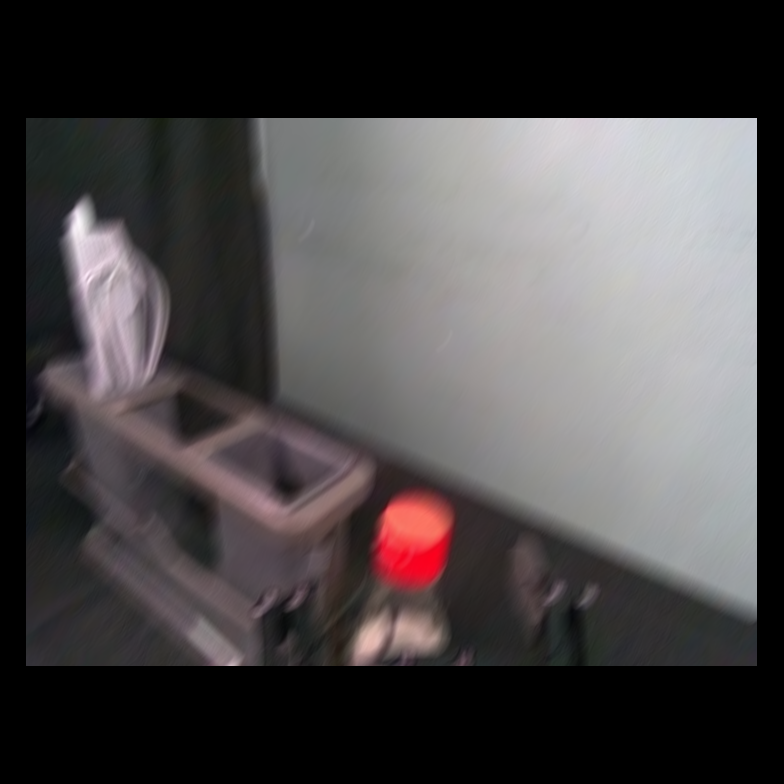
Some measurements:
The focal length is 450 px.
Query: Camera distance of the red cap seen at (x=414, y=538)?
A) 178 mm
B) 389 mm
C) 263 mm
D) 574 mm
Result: A
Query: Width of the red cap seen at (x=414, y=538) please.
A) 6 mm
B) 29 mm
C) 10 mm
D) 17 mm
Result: B
